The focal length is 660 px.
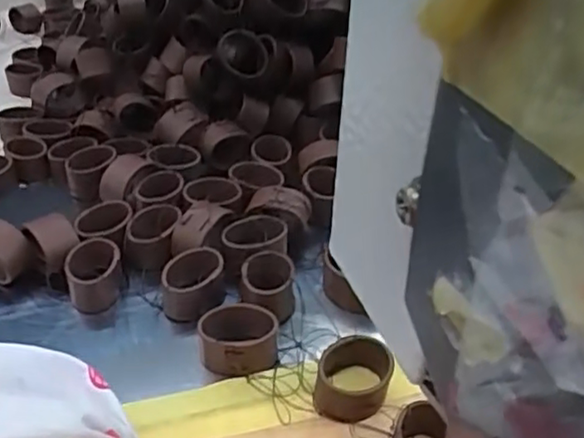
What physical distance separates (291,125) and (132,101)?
10.2cm

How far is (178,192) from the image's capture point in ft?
1.144

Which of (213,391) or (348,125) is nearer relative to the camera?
(348,125)

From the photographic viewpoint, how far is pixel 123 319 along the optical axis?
0.968 ft

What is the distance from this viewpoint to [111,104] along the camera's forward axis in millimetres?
434

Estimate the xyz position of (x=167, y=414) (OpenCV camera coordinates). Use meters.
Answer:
(-0.047, 0.075, 0.251)

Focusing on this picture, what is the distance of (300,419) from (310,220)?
118 millimetres

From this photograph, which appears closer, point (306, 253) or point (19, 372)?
point (19, 372)

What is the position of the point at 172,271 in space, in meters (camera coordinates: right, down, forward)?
(-0.053, 0.024, 0.295)

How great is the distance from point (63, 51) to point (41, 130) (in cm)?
10.2

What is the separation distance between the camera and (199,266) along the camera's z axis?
0.298m

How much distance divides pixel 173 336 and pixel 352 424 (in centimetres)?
8.5

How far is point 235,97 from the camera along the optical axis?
40.3 centimetres

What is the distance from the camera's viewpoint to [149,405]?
0.829ft

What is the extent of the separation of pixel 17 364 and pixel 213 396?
86 millimetres

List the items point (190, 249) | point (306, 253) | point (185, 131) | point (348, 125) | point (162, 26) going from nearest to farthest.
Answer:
point (348, 125), point (190, 249), point (306, 253), point (185, 131), point (162, 26)

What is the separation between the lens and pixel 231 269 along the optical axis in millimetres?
296

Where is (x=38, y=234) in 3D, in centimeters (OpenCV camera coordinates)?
(-11.8, 0.7, 30.5)

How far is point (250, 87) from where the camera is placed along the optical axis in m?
0.402

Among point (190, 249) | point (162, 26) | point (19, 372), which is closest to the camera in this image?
point (19, 372)

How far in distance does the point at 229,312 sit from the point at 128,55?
22.8cm

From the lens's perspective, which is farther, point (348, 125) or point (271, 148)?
point (271, 148)

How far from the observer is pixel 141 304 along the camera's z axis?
30.3 centimetres
